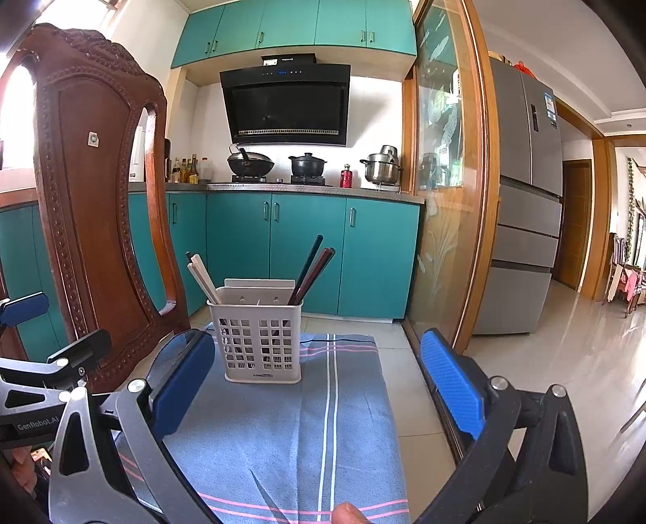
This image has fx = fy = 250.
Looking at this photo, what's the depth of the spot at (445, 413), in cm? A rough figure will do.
75 cm
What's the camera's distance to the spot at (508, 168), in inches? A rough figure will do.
43 in
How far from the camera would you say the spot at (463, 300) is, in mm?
829 mm
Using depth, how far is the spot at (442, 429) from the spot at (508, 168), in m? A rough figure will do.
1.42 m
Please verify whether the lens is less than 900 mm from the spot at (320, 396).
yes
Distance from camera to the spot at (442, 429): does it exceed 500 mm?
yes
